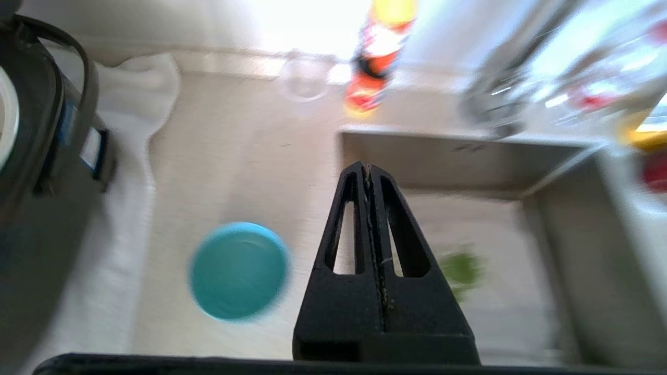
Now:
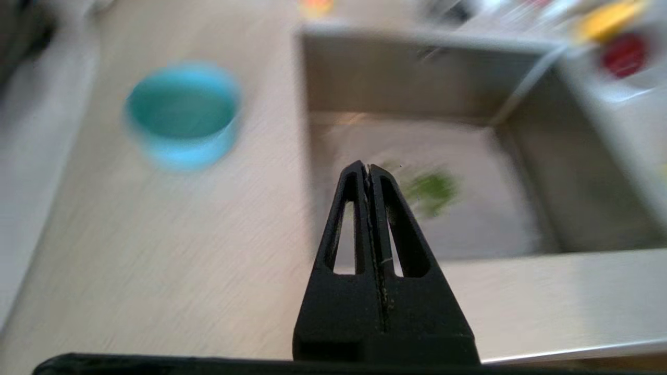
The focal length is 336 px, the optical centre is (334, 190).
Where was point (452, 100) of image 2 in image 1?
[483, 180]
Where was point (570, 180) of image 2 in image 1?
[595, 278]
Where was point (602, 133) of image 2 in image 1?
[633, 245]
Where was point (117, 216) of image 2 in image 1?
out of view
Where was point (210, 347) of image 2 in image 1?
out of view
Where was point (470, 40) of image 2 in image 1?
[509, 138]
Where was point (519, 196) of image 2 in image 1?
[541, 276]
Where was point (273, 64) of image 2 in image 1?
[317, 182]
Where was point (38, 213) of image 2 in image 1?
out of view
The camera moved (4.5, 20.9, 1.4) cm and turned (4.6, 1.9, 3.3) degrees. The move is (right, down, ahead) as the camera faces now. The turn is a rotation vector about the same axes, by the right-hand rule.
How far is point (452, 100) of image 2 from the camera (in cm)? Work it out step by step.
Same point in image 1: (483, 180)
Lens distortion: small
Without the rotation = (483, 180) rotated by (-4.6, -1.9, -3.3) degrees = (470, 199)
Disparity in y = 199 - 100 = 99 px
Pixels from centre = 199 - 190 = 9 px
Depth = (focal length * move down - pixels from centre * move ahead) / disparity = (336 * 20.9 - 9 * 1.4) / 99 = (7022.4 - 12.6) / 99 = 7009.8 / 99 = 70.8 cm
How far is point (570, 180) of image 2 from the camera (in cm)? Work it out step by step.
Same point in image 1: (595, 278)
Lens distortion: small
Without the rotation = (595, 278) rotated by (-4.6, -1.9, -3.3) degrees = (588, 290)
Disparity in y = 290 - 180 = 110 px
Pixels from centre = 290 - 190 = 100 px
Depth = (focal length * move down - pixels from centre * move ahead) / disparity = (336 * 20.9 - 100 * 1.4) / 110 = (7022.4 - 140) / 110 = 6882.4 / 110 = 62.6 cm
